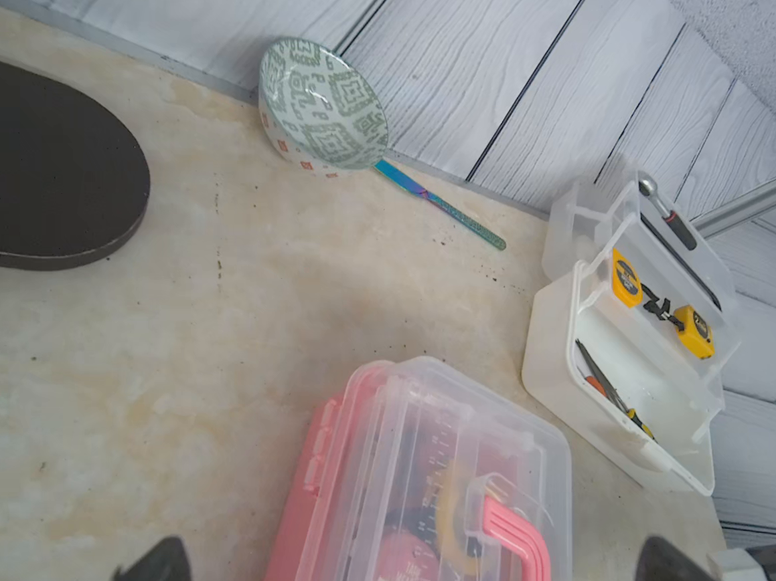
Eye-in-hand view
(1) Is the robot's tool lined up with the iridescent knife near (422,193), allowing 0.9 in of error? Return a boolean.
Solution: false
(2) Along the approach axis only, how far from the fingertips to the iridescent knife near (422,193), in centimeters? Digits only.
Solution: 41.8
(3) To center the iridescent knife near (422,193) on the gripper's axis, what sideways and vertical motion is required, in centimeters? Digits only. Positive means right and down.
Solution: [2.8, 4.3]
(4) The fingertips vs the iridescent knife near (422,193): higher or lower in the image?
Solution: lower
